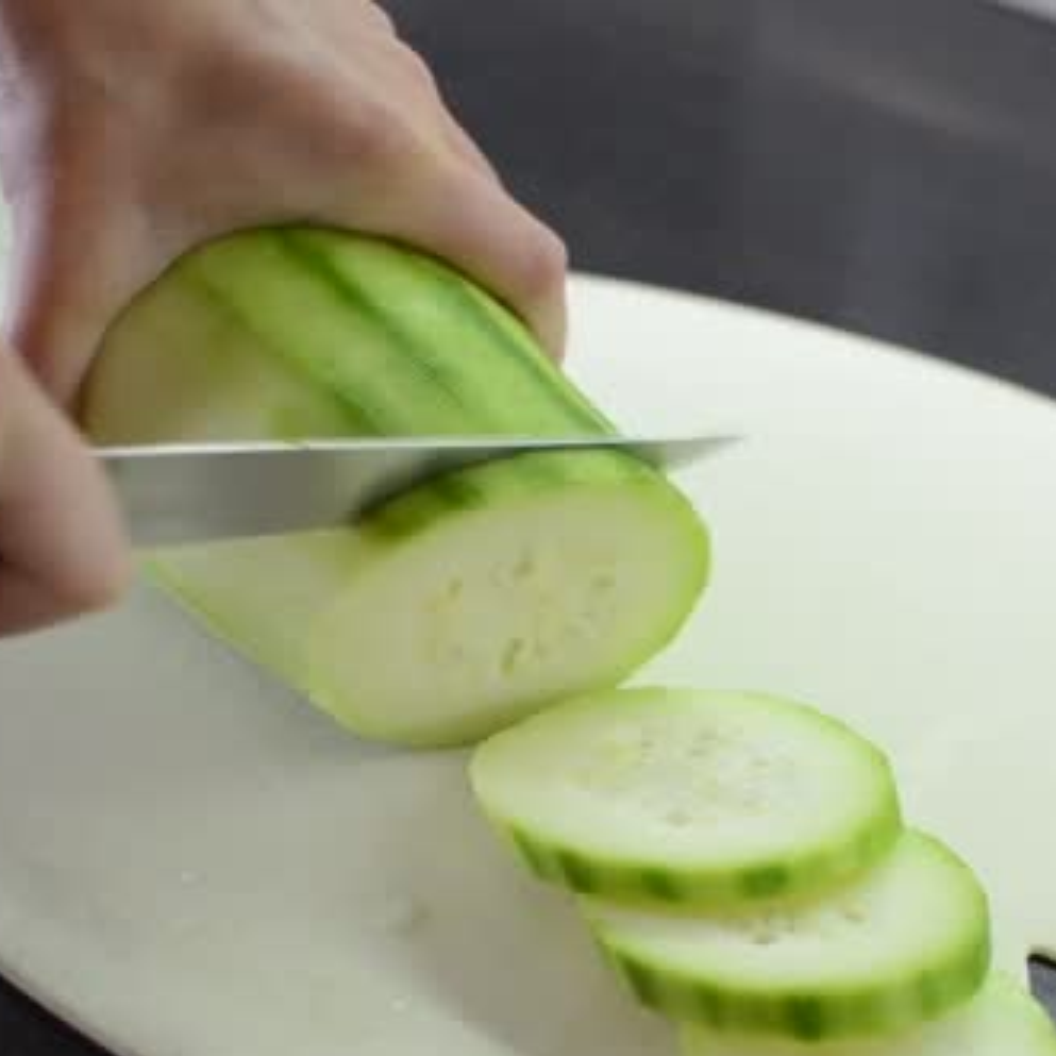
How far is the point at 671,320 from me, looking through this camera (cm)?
82.9 cm

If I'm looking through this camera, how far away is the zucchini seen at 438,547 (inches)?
26.1 in

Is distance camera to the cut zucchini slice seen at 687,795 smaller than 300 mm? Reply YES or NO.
NO

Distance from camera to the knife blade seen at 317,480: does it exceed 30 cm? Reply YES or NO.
YES

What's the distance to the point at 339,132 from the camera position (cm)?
69.8 cm

